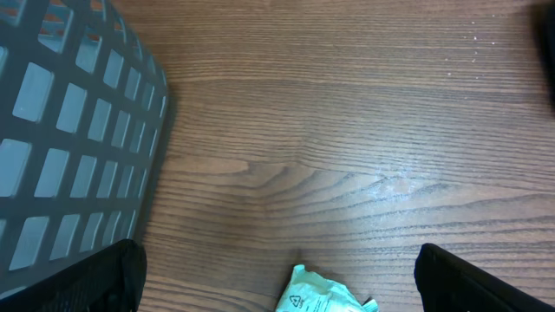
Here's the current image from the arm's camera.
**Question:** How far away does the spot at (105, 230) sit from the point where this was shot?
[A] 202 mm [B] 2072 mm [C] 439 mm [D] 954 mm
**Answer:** [A]

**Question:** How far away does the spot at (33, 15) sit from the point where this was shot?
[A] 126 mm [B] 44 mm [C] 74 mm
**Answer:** [A]

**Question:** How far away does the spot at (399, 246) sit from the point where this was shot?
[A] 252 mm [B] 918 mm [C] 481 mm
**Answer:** [A]

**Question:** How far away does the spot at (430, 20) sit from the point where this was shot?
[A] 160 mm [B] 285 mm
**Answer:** [B]

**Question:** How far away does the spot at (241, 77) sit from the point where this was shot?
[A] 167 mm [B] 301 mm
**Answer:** [B]

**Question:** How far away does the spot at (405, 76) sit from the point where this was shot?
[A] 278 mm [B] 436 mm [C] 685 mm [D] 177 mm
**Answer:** [A]

